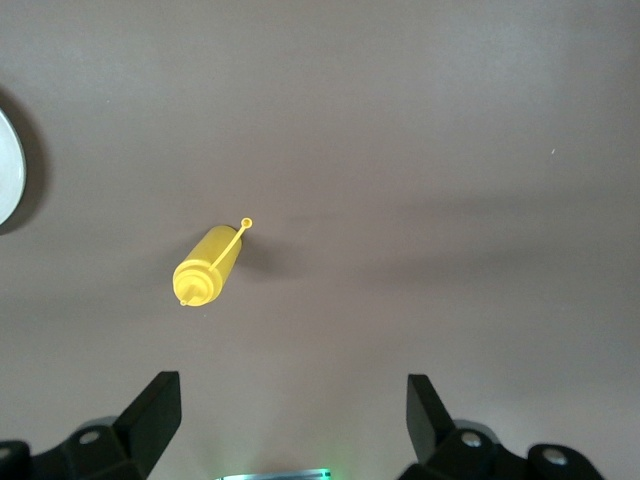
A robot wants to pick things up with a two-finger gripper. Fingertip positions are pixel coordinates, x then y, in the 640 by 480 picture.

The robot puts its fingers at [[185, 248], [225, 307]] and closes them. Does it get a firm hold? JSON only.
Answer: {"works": true}

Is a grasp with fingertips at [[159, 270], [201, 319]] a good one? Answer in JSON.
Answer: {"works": false, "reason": "slips"}

